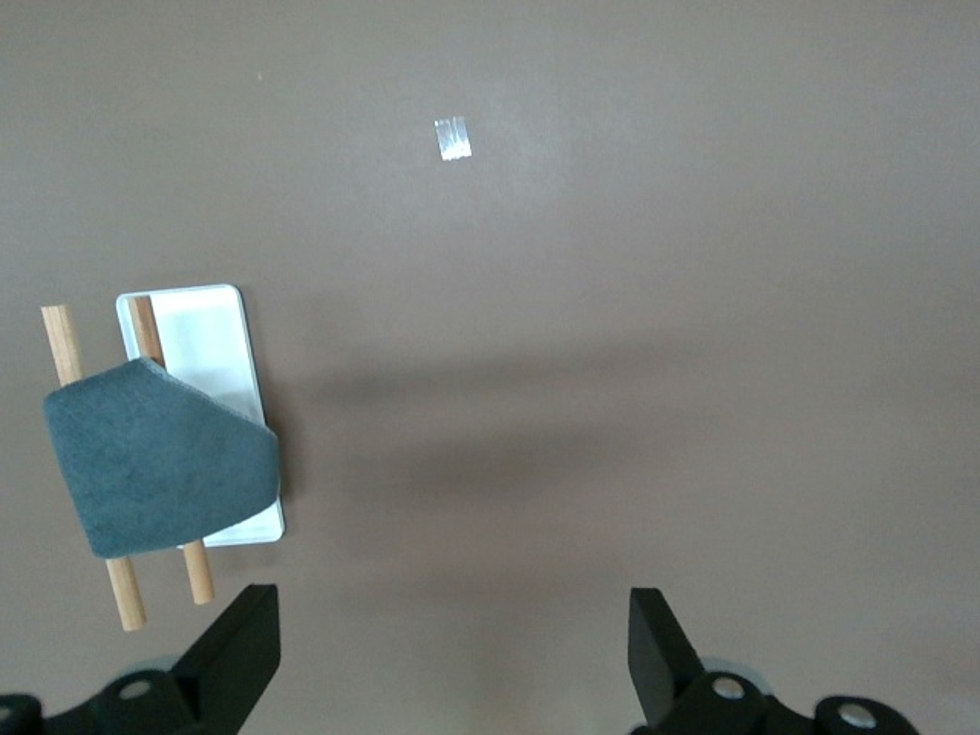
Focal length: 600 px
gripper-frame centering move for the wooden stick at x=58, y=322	left by 0.279m, up by 0.076m
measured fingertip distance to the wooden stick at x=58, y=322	0.371m
